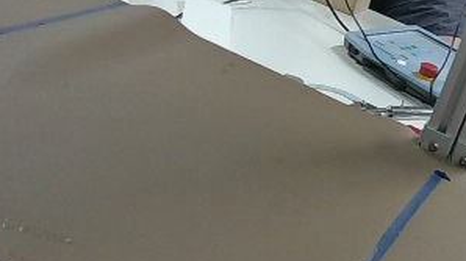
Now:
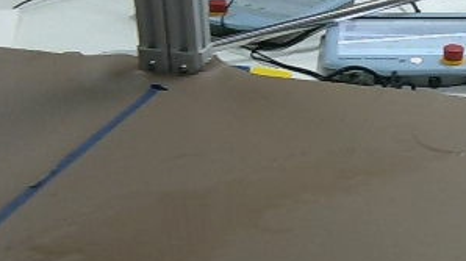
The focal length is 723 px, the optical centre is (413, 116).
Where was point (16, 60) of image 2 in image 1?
[295, 92]
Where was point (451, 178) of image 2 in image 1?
out of view
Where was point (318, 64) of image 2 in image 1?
out of view
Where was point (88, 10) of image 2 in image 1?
[291, 27]
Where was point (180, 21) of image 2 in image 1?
out of view
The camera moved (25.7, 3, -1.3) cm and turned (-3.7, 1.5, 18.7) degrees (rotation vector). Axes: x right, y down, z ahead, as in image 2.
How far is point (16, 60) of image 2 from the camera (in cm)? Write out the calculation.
Same point in image 1: (295, 92)
Lens distortion: small
Corrected for the turn = (295, 92) rotated by (3.7, -1.5, -18.7) degrees = (266, 88)
Parallax in x = 266 - 16 = 250 px
Pixels from centre = 266 - 413 = -147 px
Depth = (focal length * move right - pixels from centre * move ahead) / parallax = (723 * 25.7 - (-147) * (-1.3)) / 250 = (18581.1 - 191.1) / 250 = 18390 / 250 = 73.6 cm
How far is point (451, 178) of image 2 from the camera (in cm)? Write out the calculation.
Same point in image 1: out of view, so can't triangulate
Depth by eye ~ 55.8 cm
